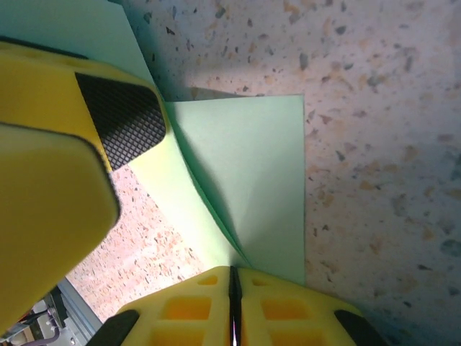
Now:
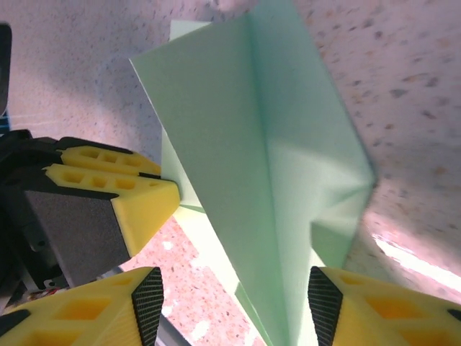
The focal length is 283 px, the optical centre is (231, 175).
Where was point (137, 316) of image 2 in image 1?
on the gripper
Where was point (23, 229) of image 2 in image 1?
out of view
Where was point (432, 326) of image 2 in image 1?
on the gripper
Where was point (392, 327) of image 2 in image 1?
on the gripper
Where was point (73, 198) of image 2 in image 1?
out of view
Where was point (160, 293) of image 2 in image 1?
on the gripper
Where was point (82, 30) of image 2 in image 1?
out of view
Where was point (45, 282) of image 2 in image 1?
out of view
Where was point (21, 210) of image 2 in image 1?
out of view
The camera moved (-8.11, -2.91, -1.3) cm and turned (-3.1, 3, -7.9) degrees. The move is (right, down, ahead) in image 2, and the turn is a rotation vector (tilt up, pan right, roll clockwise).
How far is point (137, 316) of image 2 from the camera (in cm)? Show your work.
In image 1: it moves with the camera, so can't triangulate
Depth by eye ≈ 7.3 cm
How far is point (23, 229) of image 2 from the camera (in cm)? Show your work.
In image 1: out of view, so can't triangulate
Depth by eye ≈ 12.5 cm
